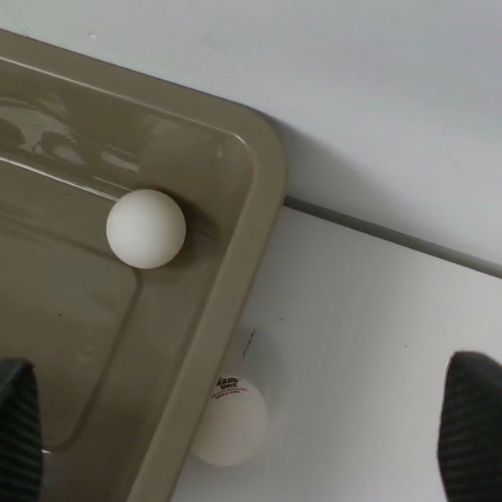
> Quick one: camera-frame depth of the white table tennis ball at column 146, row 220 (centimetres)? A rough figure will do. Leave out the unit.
37
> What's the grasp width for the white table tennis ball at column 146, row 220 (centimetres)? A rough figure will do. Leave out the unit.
4
